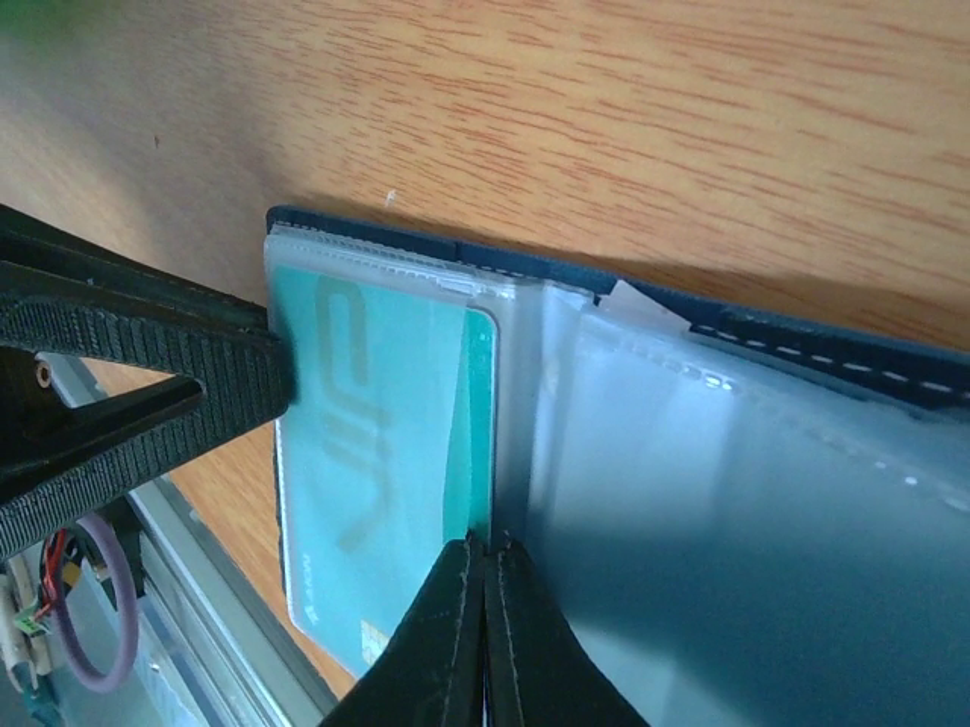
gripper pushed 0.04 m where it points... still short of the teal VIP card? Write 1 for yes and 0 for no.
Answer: 0
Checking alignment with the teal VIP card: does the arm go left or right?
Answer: left
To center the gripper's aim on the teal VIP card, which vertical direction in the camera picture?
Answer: up
